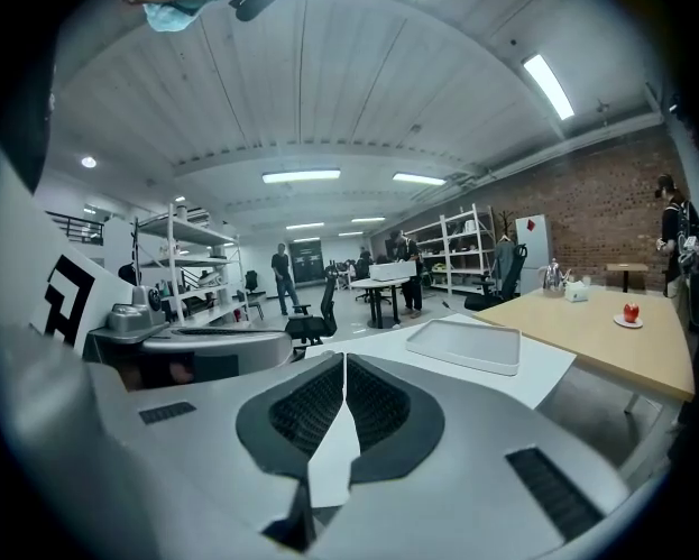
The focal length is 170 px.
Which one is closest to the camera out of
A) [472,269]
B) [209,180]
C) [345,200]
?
[209,180]

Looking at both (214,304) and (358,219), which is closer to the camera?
(214,304)

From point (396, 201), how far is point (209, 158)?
4.316 m

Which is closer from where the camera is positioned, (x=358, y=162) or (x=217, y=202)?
(x=358, y=162)

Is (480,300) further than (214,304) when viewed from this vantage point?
No

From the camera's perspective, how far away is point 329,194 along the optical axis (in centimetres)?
387.7

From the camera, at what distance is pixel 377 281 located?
104.95 inches

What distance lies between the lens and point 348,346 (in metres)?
0.682

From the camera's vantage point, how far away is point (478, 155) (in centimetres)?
227.9

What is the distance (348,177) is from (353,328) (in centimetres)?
292.0

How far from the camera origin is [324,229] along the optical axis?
5.853 m

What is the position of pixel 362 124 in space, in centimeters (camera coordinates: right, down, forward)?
(18.0, -197.1, 166.3)

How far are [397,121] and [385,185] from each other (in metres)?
2.112

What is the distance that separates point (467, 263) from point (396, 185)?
2.605 m

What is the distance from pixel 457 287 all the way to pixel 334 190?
12.241 ft

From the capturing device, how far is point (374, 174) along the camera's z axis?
10.240 ft

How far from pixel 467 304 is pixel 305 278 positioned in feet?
16.529

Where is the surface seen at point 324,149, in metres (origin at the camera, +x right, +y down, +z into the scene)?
(-0.338, -1.806, 1.972)

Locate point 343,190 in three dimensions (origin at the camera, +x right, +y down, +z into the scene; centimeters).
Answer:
(-13.0, -215.0, 374.4)

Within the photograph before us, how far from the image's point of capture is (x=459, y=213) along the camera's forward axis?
373.6cm

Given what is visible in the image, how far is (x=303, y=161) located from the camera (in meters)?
2.321

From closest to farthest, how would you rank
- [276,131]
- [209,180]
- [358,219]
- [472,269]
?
1. [276,131]
2. [209,180]
3. [472,269]
4. [358,219]

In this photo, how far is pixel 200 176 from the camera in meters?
1.899
